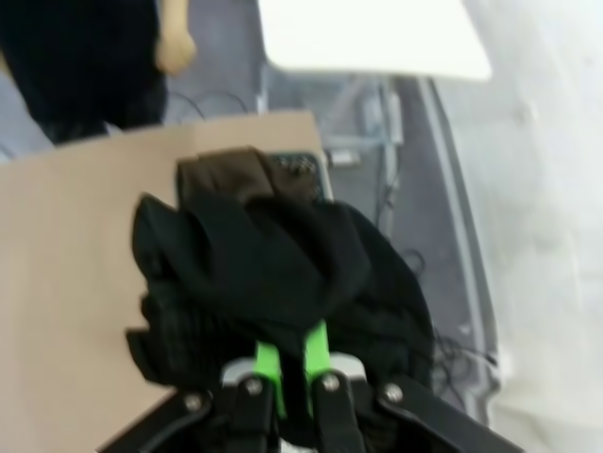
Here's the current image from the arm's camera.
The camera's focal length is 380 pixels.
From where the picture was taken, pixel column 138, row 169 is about 642 mm away.
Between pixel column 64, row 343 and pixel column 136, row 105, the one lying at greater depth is pixel column 136, row 105.
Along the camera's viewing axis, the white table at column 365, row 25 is 831 mm out.
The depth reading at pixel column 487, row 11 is 1366 mm.
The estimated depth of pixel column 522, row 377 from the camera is 1427 mm.
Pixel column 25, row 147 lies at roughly 1407 mm from the camera.
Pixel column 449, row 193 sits 1831 mm from the camera.
